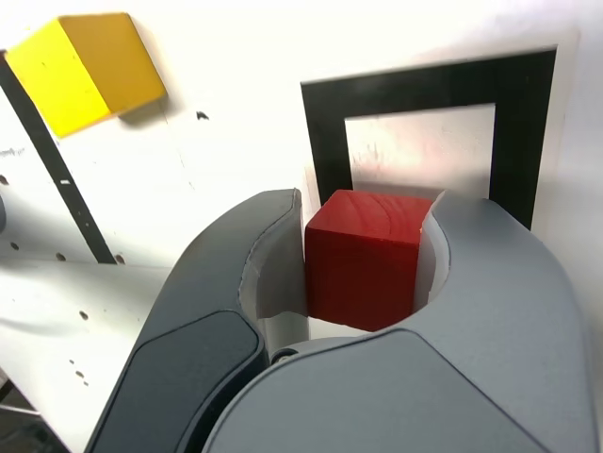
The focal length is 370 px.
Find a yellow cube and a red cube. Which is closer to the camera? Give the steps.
Yellow cube: at (85, 70), depth ≈ 15.0 cm
Red cube: at (363, 236), depth ≈ 12.0 cm
Compare the depths: 12.0 < 15.0
Answer: red cube
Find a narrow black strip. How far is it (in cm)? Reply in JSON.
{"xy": [25, 110], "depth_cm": 22.7}
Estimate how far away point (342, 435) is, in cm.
5.0
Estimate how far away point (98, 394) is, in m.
0.416
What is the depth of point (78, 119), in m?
0.164
